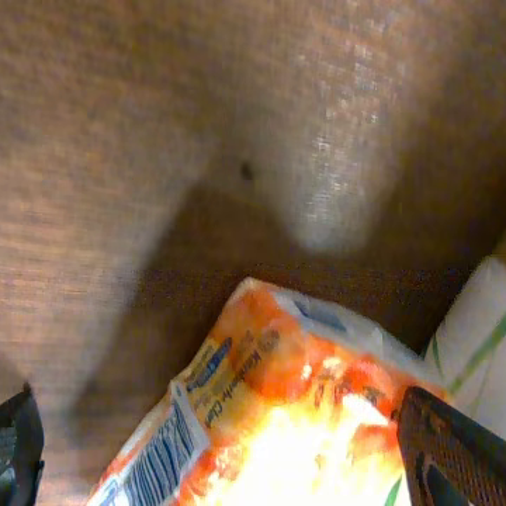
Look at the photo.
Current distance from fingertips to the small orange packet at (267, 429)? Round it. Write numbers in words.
two centimetres
